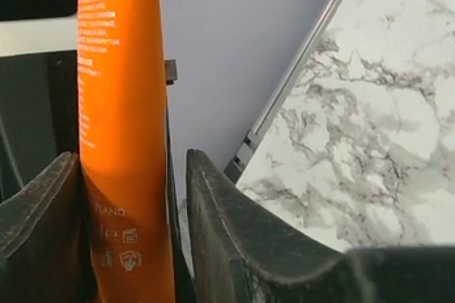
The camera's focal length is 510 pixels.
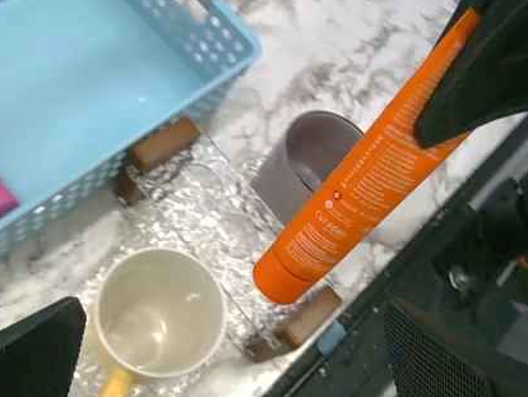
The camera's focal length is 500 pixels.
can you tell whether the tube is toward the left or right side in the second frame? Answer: right
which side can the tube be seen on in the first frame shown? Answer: left
